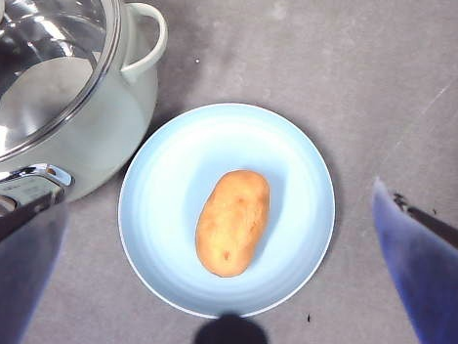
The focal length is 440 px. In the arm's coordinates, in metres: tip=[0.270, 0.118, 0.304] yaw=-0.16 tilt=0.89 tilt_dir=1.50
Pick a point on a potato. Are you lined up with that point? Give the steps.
Potato: at (233, 215)
Spot straight below the gripper: (254, 310)
Offset right in the image ≈ -0.013 m
Offset up in the image ≈ 0.066 m
Image right, in the arm's axes = (cos(yaw), sin(yaw)) = (cos(-0.16), sin(-0.16)) = (0.987, -0.159)
Image up, in the arm's axes = (-sin(yaw), cos(yaw)) = (0.159, 0.987)
Move = offset right × image right + offset up × image up = -0.013 × (0.987, -0.159) + 0.066 × (0.159, 0.987) = (-0.002, 0.067) m
New position = tip + move = (0.270, 0.118) + (-0.002, 0.067) = (0.268, 0.185) m
Length of the move = √((-0.002)² + 0.067²) = 0.067 m
Lined up (within 0.02 m)? 0.067 ≥ 0.02, so no
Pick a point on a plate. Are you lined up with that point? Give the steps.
Plate: at (212, 141)
Spot straight below the gripper: (254, 310)
Offset right in the image ≈ -0.039 m
Offset up in the image ≈ 0.158 m
Image right, in the arm's axes = (cos(yaw), sin(yaw)) = (cos(-0.16), sin(-0.16)) = (0.987, -0.159)
Image up, in the arm's axes = (-sin(yaw), cos(yaw)) = (0.159, 0.987)
Move = offset right × image right + offset up × image up = -0.039 × (0.987, -0.159) + 0.158 × (0.159, 0.987) = (-0.013, 0.162) m
New position = tip + move = (0.270, 0.118) + (-0.013, 0.162) = (0.257, 0.280) m
Length of the move = √((-0.013)² + 0.162²) = 0.163 m
Lined up (within 0.02 m)? 0.163 ≥ 0.02, so no
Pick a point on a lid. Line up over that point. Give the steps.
Lid: at (13, 17)
Spot straight below the gripper: (254, 310)
Offset right in the image ≈ -0.241 m
Offset up in the image ≈ 0.272 m
Image right, in the arm's axes = (cos(yaw), sin(yaw)) = (cos(-0.16), sin(-0.16)) = (0.987, -0.159)
Image up, in the arm's axes = (-sin(yaw), cos(yaw)) = (0.159, 0.987)
Move = offset right × image right + offset up × image up = -0.241 × (0.987, -0.159) + 0.272 × (0.159, 0.987) = (-0.195, 0.307) m
New position = tip + move = (0.270, 0.118) + (-0.195, 0.307) = (0.075, 0.425) m
Length of the move = √((-0.195)² + 0.307²) = 0.364 m
Lined up before moving (within 0.02 m)? 0.364 ≥ 0.02, so no
